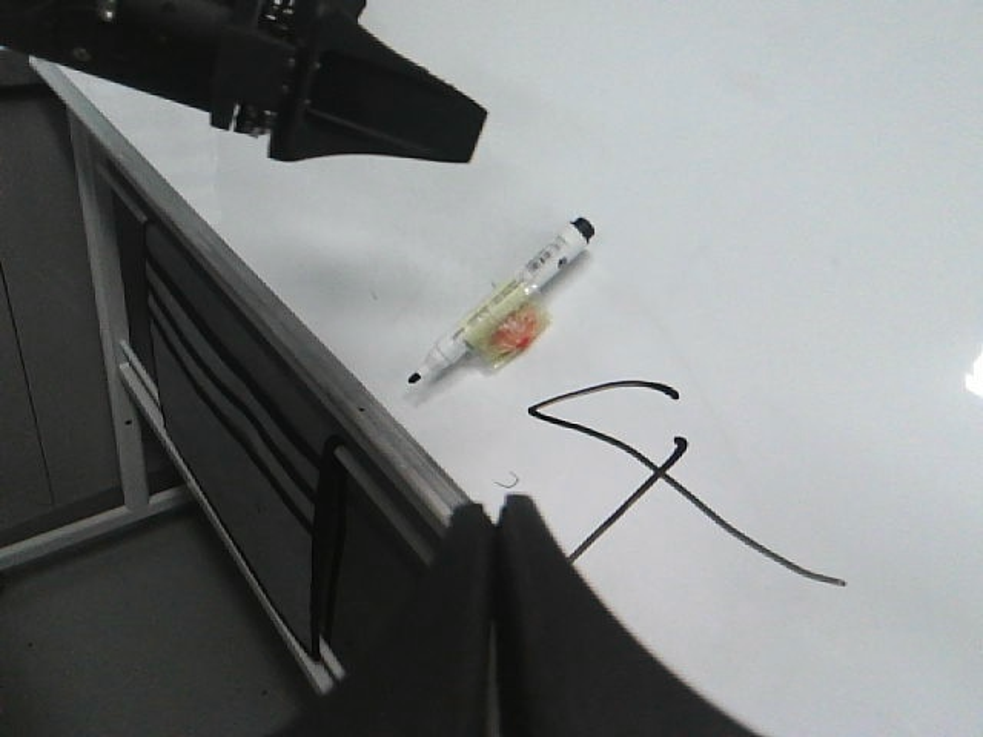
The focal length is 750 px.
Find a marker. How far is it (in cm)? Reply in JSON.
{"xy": [507, 321], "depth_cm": 40.9}
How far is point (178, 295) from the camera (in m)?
0.760
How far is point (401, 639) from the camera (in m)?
0.076
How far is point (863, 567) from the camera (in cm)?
30.5
